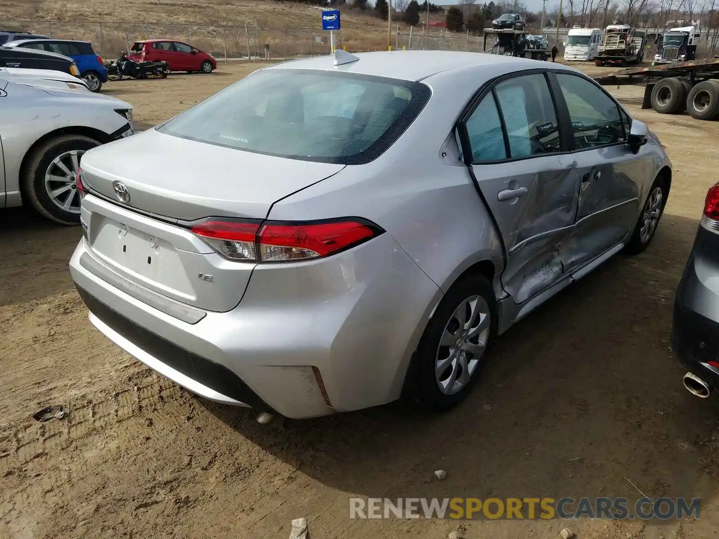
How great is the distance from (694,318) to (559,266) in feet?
3.68

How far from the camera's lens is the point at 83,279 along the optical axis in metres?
2.62

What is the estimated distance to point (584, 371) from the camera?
3246 mm

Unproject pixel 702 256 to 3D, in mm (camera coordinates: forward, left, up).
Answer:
(2582, -1602, 62)

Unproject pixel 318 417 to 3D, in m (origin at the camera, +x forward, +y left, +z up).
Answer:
(2.39, 0.18, -0.64)

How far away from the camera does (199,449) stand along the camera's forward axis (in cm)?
258

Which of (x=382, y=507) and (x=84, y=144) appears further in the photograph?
(x=84, y=144)

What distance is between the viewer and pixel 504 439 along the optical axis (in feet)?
8.79

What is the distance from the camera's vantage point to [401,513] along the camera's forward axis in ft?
7.50

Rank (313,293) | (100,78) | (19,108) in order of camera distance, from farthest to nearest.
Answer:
(100,78), (19,108), (313,293)

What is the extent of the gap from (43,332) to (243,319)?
2.19m

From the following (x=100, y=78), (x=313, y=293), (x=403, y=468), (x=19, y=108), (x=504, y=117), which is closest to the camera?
(x=313, y=293)

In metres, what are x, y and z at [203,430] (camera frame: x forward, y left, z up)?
(2.70, 0.76, -0.79)

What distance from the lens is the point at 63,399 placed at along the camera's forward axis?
288 centimetres

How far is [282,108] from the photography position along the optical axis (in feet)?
9.29

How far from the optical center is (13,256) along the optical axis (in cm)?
466

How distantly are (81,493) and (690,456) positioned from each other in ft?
8.95

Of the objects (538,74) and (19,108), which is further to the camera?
(19,108)

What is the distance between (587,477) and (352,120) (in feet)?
6.33

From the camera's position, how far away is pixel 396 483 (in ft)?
7.93

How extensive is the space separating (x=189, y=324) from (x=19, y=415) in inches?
52.2

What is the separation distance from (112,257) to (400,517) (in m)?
1.68

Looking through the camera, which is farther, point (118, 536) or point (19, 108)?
point (19, 108)
